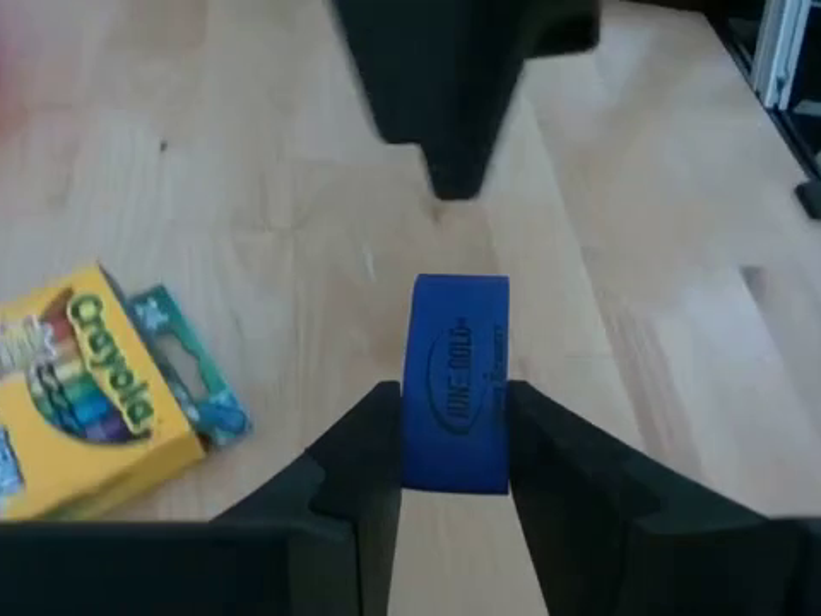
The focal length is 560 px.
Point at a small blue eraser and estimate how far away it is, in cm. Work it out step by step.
Position in the image: (455, 385)
Edges: (402, 384), (507, 384)
Span in pixels = 507 - 402 = 105 px
Physical span ≈ 2.0 cm
Distance = focal length × physical span / span in pixels = 560 × 2.0 / 105 = 10.7 cm
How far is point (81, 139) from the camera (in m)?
0.249
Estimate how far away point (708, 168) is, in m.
0.337
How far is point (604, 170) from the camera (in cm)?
31.4
